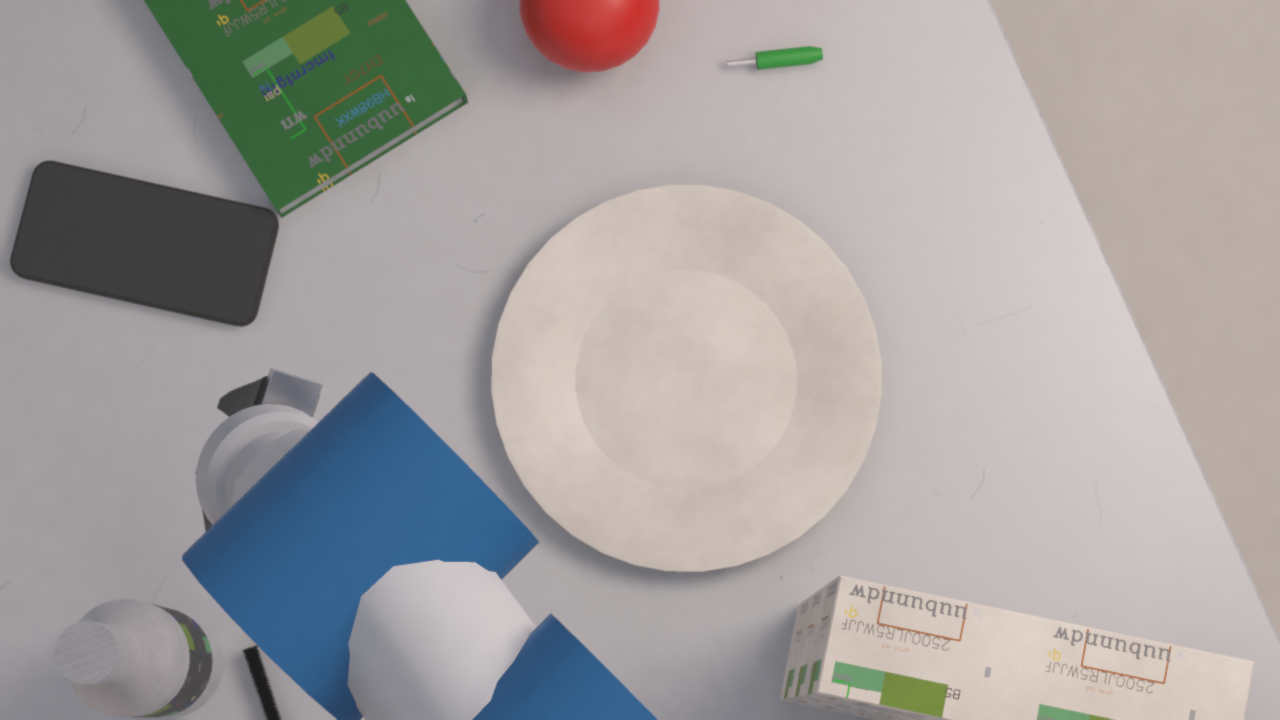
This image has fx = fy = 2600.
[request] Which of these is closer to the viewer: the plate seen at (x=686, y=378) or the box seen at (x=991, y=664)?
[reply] The box.
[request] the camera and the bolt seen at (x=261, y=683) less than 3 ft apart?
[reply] No.
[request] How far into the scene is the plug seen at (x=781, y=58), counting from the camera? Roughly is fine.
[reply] About 5 ft.
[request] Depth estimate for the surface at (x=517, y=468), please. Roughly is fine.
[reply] About 5 ft.
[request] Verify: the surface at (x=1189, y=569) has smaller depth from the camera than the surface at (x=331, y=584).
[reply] No.
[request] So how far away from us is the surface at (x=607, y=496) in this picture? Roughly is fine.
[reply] About 5 ft.
